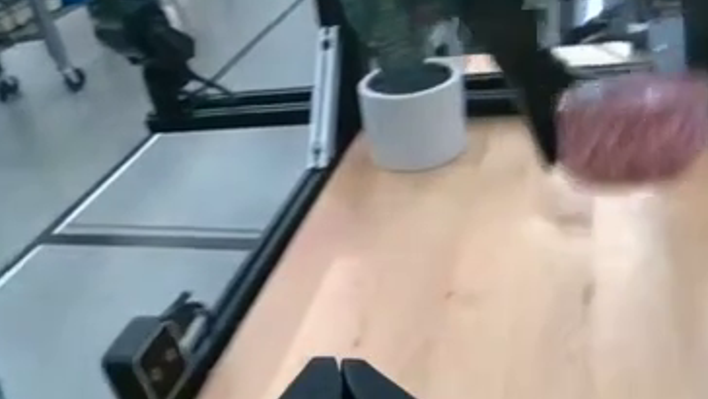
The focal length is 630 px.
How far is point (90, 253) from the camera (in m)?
2.327
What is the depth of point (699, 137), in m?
0.260
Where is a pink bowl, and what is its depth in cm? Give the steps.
Position in the image: (635, 119)
Opposite edges: (635, 74), (635, 183)
Apparent size = 183 - 74 = 109 px
True size: about 4.6 cm
Depth = focal length * true size / apparent size = 630 * 4.6 / 109 = 26.6 cm
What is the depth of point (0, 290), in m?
2.256
